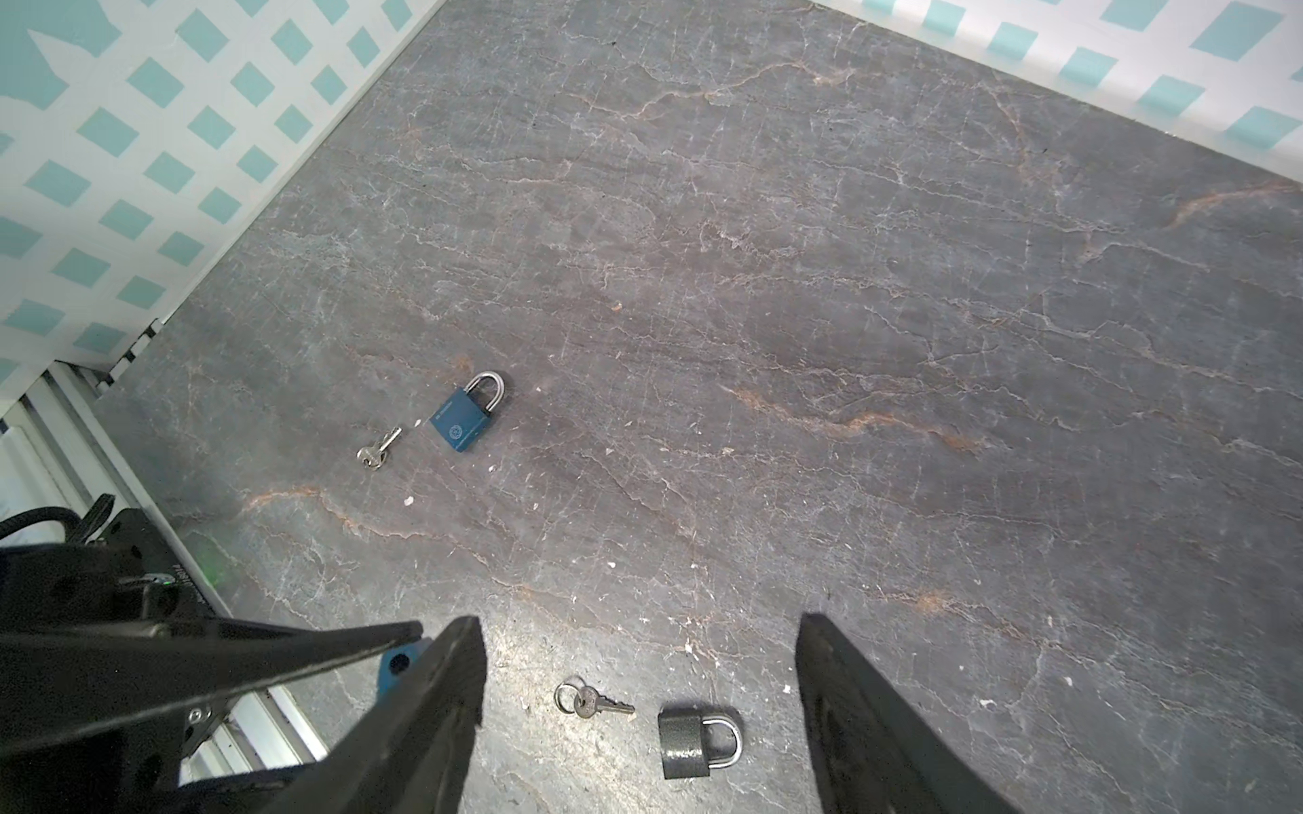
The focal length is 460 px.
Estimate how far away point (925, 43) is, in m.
0.392
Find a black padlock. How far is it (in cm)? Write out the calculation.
Location: (685, 761)
Edge pixels: (661, 745), (742, 738)
Size in pixels = √((742 − 661)² + (745 − 738)²) = 81 px
Physical size ≈ 5.1 cm
Depth = focal length × physical size ÷ size in pixels = 460 × 5.1 ÷ 81 = 29.0 cm
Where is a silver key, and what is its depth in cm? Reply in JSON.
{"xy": [373, 456], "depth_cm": 37.8}
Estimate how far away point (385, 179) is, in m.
0.463
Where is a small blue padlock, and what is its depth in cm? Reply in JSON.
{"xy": [459, 419], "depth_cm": 36.2}
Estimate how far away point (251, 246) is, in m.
0.470
